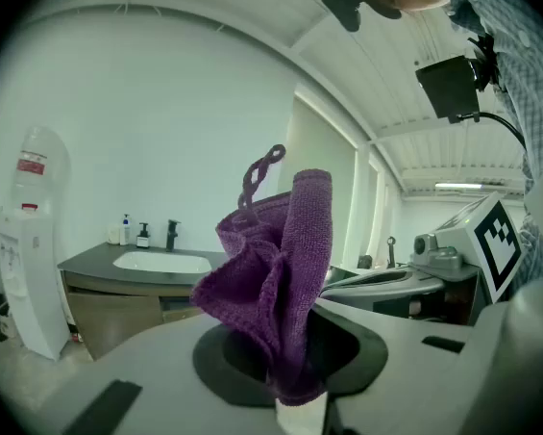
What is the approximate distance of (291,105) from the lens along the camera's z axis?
4.157 feet

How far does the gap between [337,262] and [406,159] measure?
2913 millimetres

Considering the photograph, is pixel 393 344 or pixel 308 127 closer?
pixel 393 344

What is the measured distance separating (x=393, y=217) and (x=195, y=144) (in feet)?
15.183

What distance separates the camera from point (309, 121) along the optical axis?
159.0cm

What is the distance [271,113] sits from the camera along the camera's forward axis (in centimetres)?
115.5

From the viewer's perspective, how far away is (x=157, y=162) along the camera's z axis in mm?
751

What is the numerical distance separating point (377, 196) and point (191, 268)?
3661 mm

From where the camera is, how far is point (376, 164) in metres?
2.535

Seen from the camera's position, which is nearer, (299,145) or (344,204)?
(299,145)

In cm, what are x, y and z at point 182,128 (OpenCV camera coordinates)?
(-59.0, -58.6, 80.6)

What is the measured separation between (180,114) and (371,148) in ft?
9.717

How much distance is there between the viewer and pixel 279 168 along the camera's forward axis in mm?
1238

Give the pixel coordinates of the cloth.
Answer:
(276, 268)

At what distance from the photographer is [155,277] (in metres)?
0.433

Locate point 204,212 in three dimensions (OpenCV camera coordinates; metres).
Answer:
(-0.449, -0.038, 0.932)

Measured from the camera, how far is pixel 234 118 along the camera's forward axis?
3.248ft

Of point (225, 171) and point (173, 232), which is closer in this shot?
point (173, 232)
